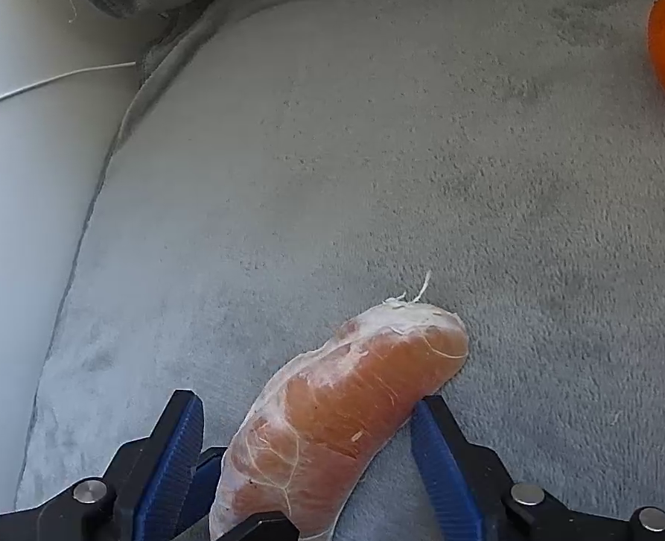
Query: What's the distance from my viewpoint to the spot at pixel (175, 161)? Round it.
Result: Looks like 0.24 m.
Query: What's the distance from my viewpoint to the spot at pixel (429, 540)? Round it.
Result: Looks like 0.11 m.
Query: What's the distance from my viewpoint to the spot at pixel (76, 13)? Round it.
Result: Looks like 0.26 m.
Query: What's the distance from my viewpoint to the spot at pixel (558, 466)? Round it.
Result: Looks like 0.09 m.
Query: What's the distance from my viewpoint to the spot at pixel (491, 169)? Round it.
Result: Looks like 0.13 m.
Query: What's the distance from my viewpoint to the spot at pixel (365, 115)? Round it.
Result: Looks like 0.17 m.
